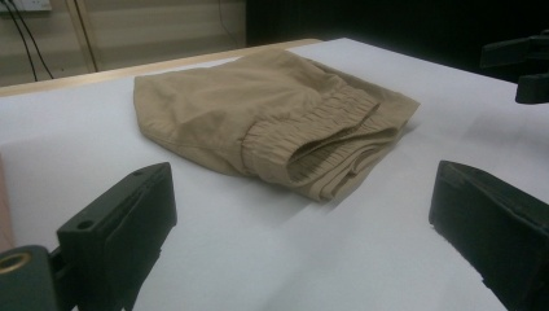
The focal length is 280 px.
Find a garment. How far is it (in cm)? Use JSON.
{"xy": [267, 117], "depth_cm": 23.8}
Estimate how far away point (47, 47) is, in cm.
114.3
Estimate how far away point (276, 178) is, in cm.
20.3
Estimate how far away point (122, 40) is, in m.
1.354
